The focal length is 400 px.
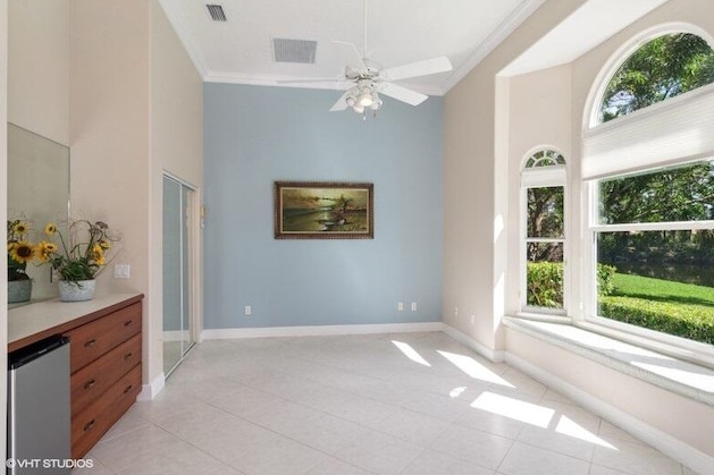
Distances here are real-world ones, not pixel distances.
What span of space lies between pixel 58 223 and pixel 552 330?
425cm

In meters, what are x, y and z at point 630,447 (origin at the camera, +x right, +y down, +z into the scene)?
(1.79, 1.37, 2.61)

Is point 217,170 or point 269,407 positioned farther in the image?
point 217,170

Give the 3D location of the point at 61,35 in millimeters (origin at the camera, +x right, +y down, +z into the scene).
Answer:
(-2303, -1577, 3124)

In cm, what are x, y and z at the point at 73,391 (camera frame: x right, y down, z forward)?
(-163, 88, 230)

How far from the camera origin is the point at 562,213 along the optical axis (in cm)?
408

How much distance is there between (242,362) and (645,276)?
390 cm

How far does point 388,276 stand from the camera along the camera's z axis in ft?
18.5

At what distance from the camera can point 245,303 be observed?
5300 millimetres

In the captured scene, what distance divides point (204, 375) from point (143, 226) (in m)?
1.61

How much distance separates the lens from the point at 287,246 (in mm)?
5392

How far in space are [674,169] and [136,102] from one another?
4217mm

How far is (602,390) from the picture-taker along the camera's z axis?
306 cm

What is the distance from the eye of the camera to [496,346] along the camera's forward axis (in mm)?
4324

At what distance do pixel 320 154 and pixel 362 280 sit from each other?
183 centimetres

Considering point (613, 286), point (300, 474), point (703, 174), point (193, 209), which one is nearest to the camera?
point (300, 474)

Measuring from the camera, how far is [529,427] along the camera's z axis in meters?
2.87

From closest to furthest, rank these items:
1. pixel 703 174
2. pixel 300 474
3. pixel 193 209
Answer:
pixel 300 474, pixel 703 174, pixel 193 209

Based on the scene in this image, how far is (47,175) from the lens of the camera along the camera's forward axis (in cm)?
293

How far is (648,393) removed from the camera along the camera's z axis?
2676 mm

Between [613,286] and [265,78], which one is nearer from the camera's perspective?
[613,286]

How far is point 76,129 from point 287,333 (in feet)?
11.0

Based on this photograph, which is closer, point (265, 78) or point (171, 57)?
point (171, 57)
